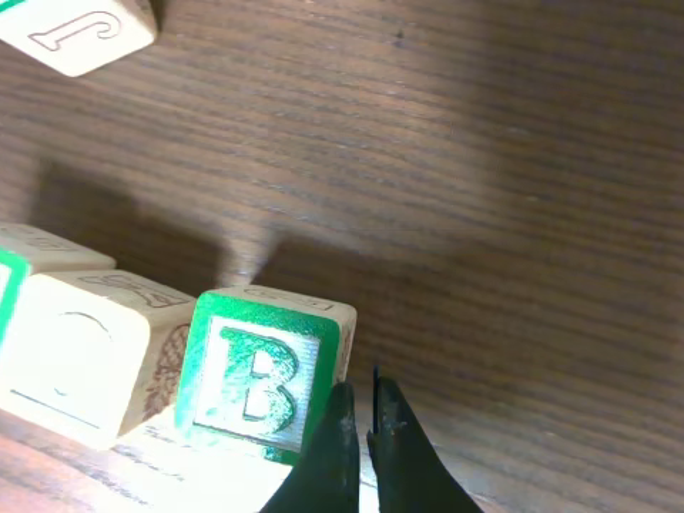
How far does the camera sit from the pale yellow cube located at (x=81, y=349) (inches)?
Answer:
3.7 in
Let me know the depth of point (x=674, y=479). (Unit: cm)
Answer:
10.8 cm
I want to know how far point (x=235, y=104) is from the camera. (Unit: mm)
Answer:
124 mm
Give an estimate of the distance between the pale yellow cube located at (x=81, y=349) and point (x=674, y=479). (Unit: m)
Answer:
0.138 m
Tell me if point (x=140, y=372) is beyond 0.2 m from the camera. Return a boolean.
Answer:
False
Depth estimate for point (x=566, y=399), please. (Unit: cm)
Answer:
11.2 cm
